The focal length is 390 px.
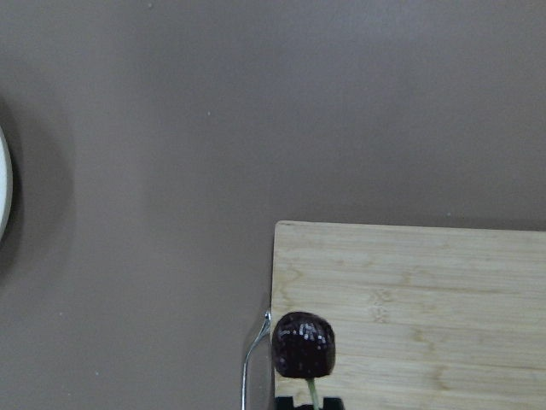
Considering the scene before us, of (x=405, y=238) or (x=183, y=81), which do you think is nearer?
(x=405, y=238)

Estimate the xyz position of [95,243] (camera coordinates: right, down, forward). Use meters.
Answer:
(-0.136, 0.030, 0.299)

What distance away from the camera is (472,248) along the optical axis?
0.256 meters

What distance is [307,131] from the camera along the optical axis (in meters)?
0.284

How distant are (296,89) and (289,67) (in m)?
0.016

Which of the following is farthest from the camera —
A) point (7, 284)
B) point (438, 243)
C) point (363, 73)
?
point (7, 284)

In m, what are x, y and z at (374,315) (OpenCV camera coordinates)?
(0.066, 0.074, 0.261)

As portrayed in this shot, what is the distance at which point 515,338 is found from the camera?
25.2 cm

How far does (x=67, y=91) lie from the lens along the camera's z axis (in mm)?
302

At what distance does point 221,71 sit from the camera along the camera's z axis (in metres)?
0.291

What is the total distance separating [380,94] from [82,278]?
25.9 centimetres

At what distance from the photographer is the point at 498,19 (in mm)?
271

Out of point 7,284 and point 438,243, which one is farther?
point 7,284

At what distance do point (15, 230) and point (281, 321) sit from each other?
253 millimetres

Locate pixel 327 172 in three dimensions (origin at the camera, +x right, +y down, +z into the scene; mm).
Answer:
(38, -22, 282)

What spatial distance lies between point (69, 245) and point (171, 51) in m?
0.166

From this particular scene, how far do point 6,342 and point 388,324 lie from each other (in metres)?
0.289

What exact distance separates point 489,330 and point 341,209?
0.122 meters

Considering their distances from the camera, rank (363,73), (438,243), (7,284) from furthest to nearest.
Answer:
(7,284) > (363,73) > (438,243)

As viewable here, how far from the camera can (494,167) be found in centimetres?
27.1

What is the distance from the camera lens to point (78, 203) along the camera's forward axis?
301 mm

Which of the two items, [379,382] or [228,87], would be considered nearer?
[379,382]

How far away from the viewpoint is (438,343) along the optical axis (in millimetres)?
257
